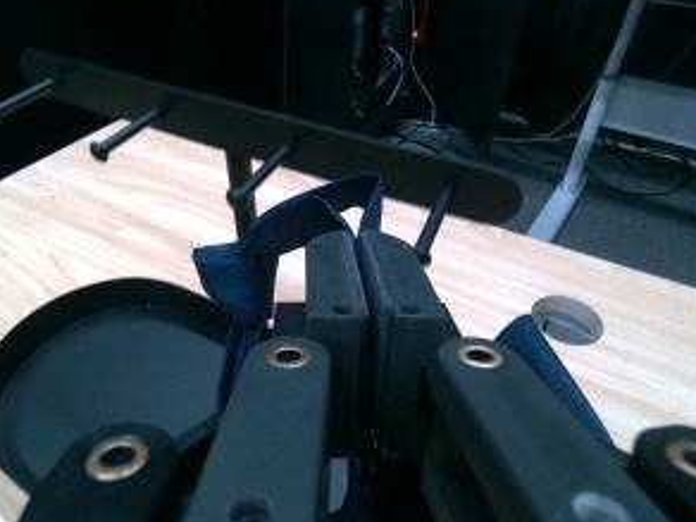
**Question:** How far apart are the spot at pixel (253, 392) and the spot at pixel (475, 194) in real space, point to point?
**Answer:** 14.4 cm

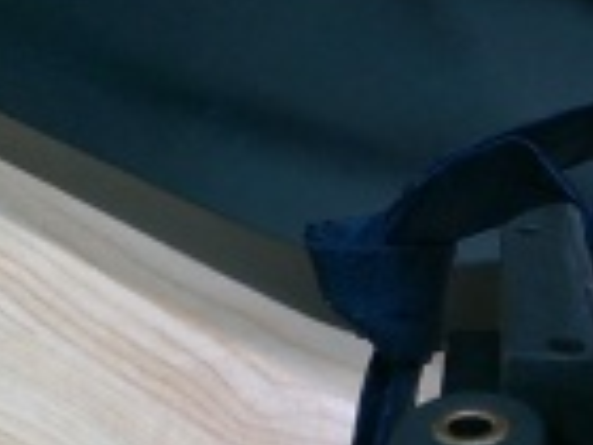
**Question:** How far apart are the spot at pixel (2, 36) and the spot at pixel (137, 353) in real space, point to point?
**Answer:** 14.9 cm

